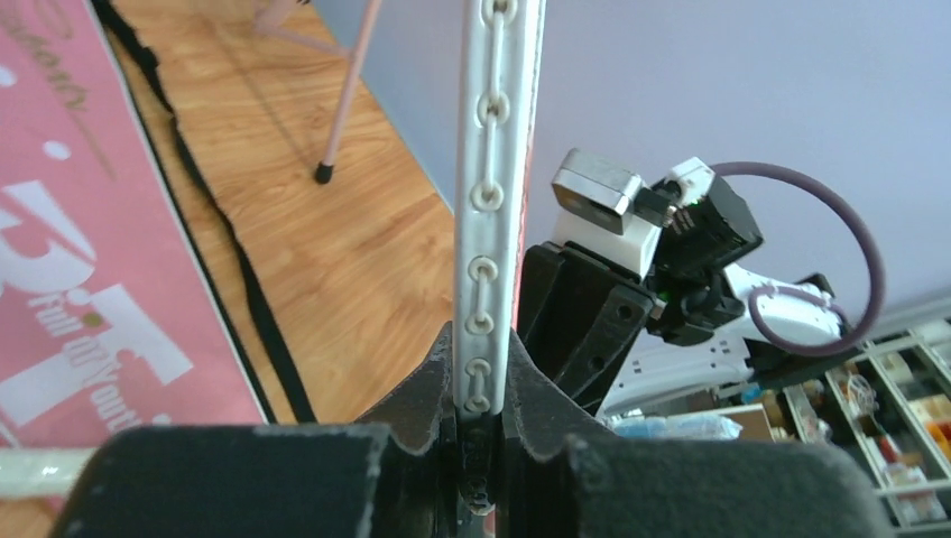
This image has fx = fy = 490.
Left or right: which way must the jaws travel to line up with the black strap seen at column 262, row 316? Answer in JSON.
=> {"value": "left"}
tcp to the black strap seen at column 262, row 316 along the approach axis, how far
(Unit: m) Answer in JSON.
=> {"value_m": 0.171}
